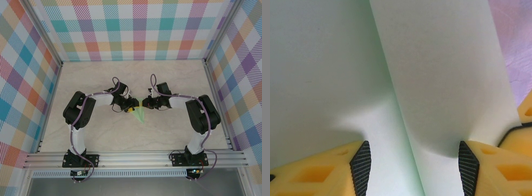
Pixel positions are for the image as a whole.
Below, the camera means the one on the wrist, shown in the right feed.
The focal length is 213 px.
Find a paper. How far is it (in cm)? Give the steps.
Pixel: (421, 49)
Opposite edges: (390, 74), (499, 44)
Span in the image = √((499 − 390)² + (74 − 44)²) = 113 px
Real span ≈ 4.6 cm
Depth = focal length × real span ÷ span in the image = 213 × 4.6 ÷ 113 = 8.7 cm
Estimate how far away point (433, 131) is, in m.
0.092
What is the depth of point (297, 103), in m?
0.064
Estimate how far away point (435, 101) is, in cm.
8.7
